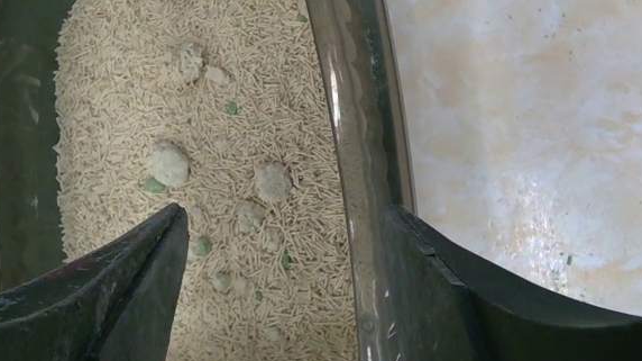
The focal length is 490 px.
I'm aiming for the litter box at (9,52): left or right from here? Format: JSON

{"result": "left"}

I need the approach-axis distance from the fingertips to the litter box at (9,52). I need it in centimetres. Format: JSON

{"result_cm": 17}

